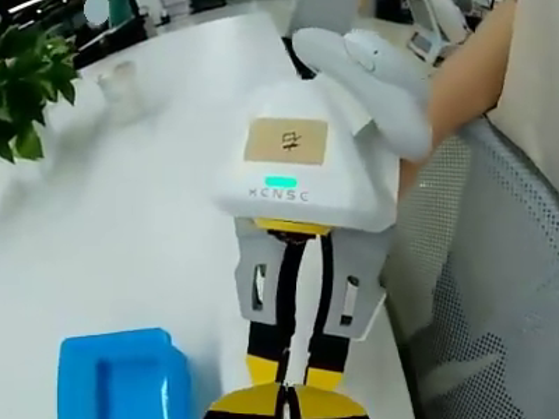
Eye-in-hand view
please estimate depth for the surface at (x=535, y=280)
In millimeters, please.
154 mm.
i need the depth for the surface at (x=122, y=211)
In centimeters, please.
38.0 cm.
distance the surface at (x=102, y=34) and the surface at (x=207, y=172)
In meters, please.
1.556 m.
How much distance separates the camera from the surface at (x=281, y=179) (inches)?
3.4 in.
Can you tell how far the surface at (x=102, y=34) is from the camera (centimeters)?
123.0 cm.
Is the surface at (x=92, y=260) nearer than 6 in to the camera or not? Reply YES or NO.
NO.
